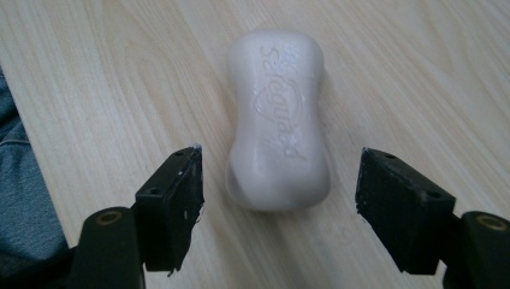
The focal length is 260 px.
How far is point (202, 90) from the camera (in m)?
0.154
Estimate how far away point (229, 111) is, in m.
0.153
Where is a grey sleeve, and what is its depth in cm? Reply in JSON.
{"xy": [24, 199], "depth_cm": 21.1}
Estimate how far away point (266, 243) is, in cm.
13.8
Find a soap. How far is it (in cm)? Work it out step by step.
Pixel: (278, 121)
Endpoints: (278, 30), (278, 210)
Apparent size = 210 − 30 = 180 px
Physical size ≈ 8.8 cm
Depth = focal length × physical size ÷ apparent size = 260 × 8.8 ÷ 180 = 12.7 cm
